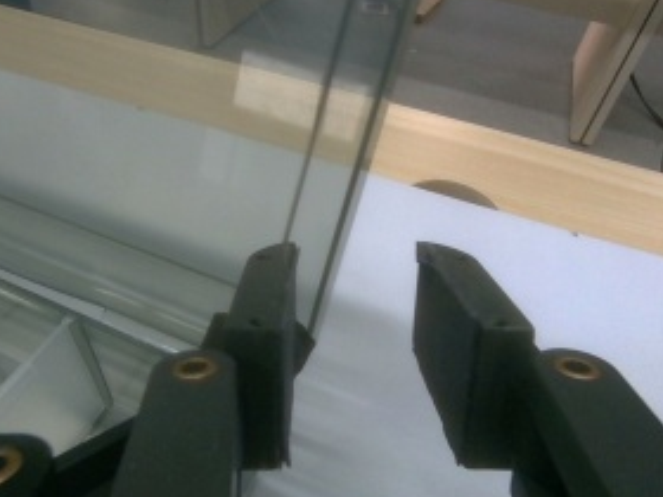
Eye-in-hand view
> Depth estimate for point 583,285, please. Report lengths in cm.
About 19.3 centimetres
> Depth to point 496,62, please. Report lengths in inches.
About 71.6 inches
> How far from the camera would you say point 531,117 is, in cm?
About 159.2 centimetres
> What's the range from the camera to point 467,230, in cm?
About 20.6 centimetres
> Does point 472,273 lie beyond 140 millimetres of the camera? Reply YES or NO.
NO
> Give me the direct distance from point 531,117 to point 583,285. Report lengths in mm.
About 1547 millimetres
